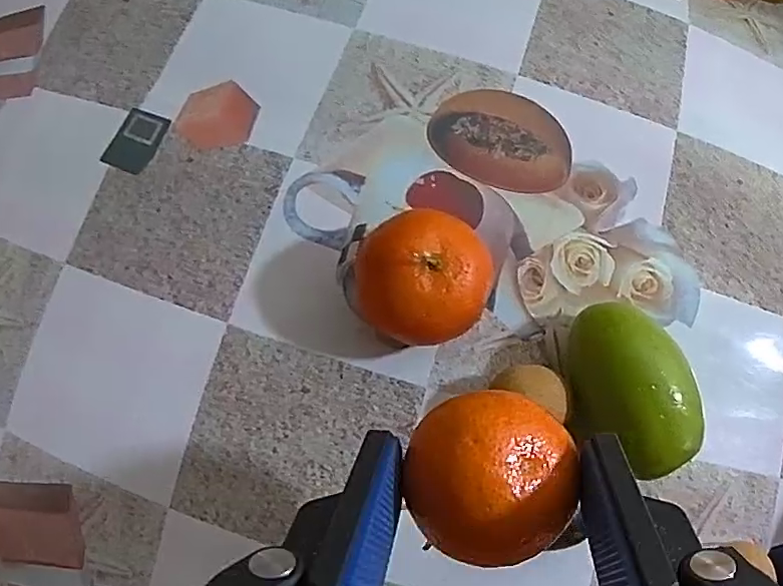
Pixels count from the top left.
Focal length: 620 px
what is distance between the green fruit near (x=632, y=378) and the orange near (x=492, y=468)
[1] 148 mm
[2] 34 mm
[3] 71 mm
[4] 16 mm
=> [3]
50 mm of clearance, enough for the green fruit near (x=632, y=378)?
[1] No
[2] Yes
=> [2]
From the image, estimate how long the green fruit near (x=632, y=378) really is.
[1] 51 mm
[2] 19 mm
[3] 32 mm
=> [1]
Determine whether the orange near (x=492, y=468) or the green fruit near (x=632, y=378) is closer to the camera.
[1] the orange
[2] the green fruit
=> [1]
